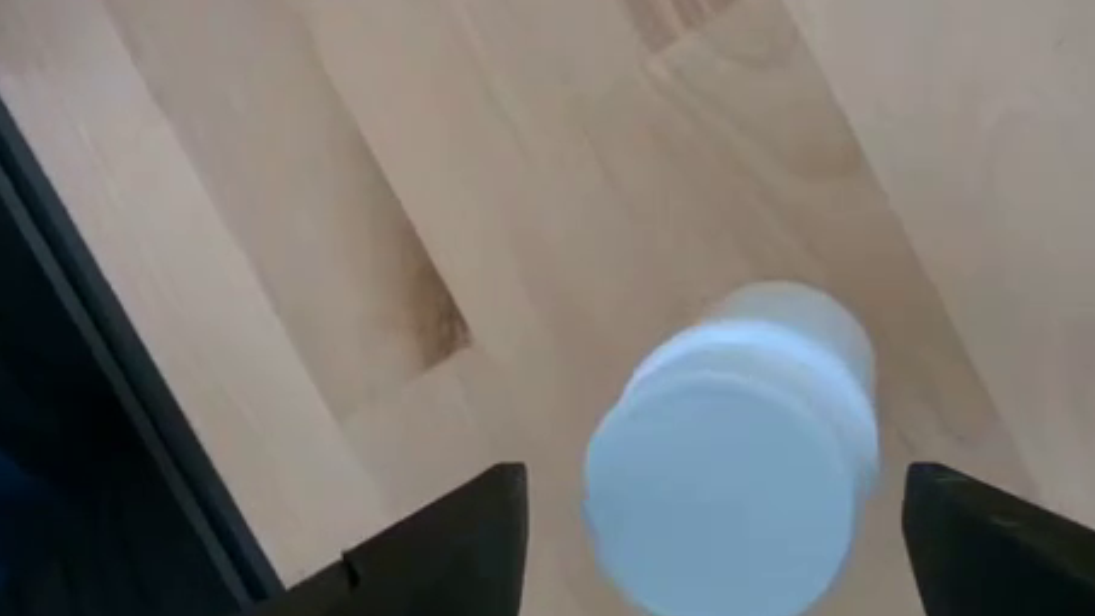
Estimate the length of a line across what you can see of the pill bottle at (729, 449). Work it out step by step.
Actual size: about 3.2 cm
Edge pixels: (614, 401), (862, 504)
Apparent size = sqrt((862 - 614)^2 + (504 - 401)^2) = 269 px
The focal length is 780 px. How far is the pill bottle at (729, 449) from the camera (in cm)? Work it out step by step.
Distance = focal length * actual size / apparent size = 780 * 3.2 / 269 = 9.3 cm
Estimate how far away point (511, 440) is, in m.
0.182
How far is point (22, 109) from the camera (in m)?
0.204
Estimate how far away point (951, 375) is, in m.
0.151
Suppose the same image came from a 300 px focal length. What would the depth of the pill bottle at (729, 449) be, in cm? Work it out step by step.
Distance = focal length * actual size / apparent size = 300 * 3.2 / 269 = 3.6 cm
